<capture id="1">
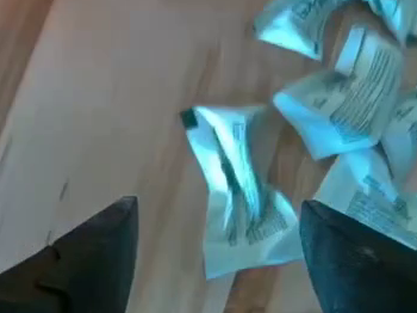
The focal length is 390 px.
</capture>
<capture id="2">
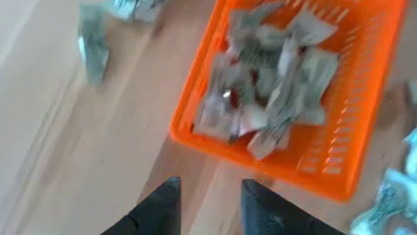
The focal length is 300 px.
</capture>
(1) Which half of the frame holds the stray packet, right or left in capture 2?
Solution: left
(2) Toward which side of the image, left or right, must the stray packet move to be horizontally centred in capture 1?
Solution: left
